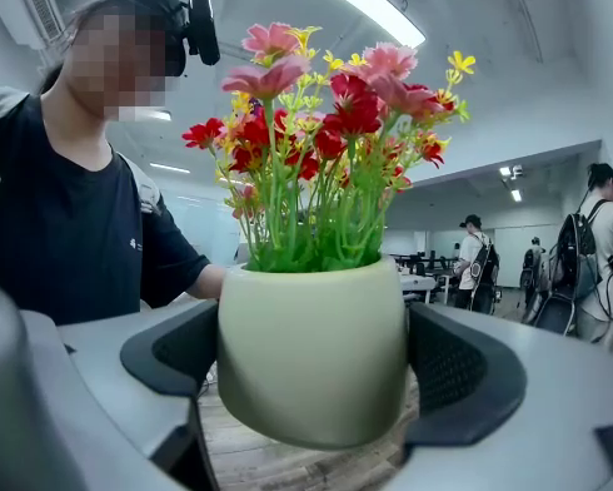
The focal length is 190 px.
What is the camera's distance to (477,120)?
4.708 feet

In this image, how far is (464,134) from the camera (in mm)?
1617

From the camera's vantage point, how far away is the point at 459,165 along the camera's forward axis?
176.3 centimetres

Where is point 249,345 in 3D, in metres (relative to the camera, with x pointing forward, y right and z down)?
(0.078, -0.024, 0.044)

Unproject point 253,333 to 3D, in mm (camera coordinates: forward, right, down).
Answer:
(78, -22, 38)

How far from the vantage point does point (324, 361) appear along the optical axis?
7.2cm

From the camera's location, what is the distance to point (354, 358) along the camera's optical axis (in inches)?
2.88

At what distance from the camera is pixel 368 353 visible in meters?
0.075

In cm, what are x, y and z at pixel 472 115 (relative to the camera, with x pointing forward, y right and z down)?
(147.2, 202.3, -146.9)

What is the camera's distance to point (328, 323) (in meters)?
0.073

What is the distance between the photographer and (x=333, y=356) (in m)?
0.072

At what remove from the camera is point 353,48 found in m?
1.429
